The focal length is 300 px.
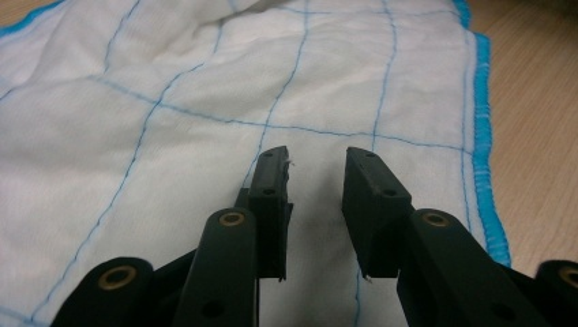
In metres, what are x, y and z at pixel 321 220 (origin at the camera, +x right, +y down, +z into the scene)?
(0.014, 0.024, 0.127)

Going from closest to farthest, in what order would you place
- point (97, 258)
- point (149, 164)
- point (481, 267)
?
point (481, 267) → point (97, 258) → point (149, 164)

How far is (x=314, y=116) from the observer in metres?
0.165

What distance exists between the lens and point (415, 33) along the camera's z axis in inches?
7.61

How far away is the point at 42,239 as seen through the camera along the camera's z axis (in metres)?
0.130

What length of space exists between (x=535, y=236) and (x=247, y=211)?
0.137 metres

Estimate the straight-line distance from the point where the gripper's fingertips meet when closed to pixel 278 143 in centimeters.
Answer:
5.0

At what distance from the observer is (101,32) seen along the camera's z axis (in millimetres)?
180

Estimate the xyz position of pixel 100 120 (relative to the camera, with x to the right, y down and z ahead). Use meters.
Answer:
(-0.099, -0.023, 0.154)

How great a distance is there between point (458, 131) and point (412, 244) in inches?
4.50

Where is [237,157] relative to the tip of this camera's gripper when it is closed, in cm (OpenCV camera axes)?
(-3.6, -1.1, 4.0)

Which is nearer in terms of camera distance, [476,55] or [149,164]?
[149,164]

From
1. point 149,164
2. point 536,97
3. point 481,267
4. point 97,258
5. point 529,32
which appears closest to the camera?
point 481,267

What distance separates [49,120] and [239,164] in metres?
0.099

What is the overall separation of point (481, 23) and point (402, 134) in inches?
4.61

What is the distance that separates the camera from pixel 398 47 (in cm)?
18.8

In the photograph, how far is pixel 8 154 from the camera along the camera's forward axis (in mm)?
145

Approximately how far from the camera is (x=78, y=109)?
0.154m

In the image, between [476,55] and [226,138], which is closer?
[226,138]

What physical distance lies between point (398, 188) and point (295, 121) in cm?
9.4

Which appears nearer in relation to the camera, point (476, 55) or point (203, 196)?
point (203, 196)

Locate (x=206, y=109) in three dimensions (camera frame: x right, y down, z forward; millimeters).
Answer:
(-46, -30, 163)

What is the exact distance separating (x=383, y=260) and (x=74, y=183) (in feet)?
0.477

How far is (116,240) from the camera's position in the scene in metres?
0.131

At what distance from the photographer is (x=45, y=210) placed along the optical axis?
135mm

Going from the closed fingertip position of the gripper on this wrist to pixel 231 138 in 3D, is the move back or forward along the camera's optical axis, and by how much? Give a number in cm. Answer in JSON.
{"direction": "forward", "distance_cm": 4.5}

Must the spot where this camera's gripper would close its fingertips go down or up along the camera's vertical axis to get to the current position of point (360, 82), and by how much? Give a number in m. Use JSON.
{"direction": "up", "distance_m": 0.055}
